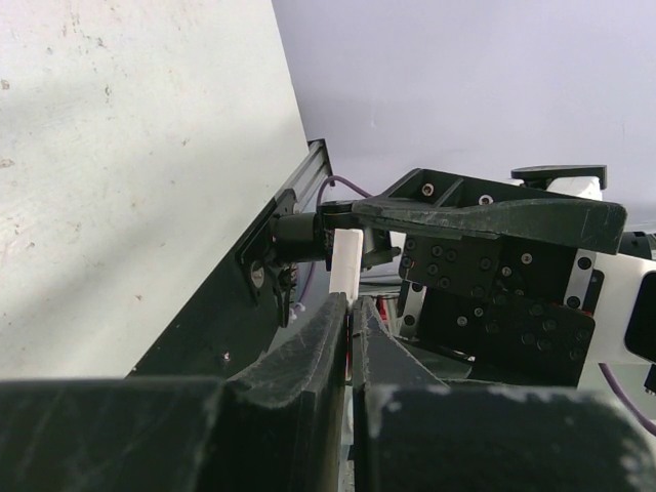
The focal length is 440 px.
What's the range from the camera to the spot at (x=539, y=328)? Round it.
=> About 21cm.
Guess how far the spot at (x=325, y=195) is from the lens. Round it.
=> About 82cm.
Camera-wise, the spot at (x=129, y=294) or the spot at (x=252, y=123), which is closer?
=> The spot at (x=129, y=294).
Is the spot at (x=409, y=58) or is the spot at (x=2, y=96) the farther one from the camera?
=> The spot at (x=409, y=58).
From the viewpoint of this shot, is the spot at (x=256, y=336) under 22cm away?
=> Nope.
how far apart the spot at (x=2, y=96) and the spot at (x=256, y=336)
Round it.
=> About 33cm.
